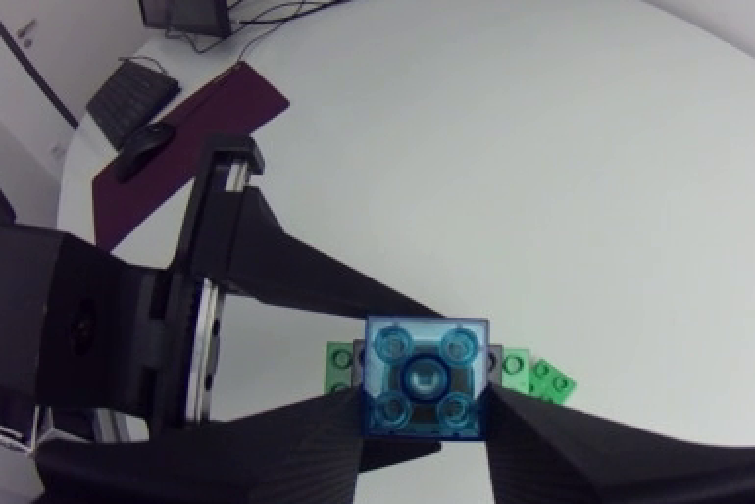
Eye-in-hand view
Would turning the camera right swing it toward or away from the green brick at (553, 387)?
[1] away from
[2] toward
[2] toward
Is `depth(the translucent blue brick at (422, 383)) - depth(the green brick at (553, 387))` negative or positive?
[1] positive
[2] negative
[2] negative
If the camera moved only as far as the translucent blue brick at (422, 383) is away, would it still fall short of the green brick at (553, 387)?
[1] no
[2] yes
[2] yes
Which side of the green brick at (553, 387) needs a block so the translucent blue brick at (422, 383) can't slide sideways into it, left or right, from the camera's view?
[1] left
[2] right
[1] left
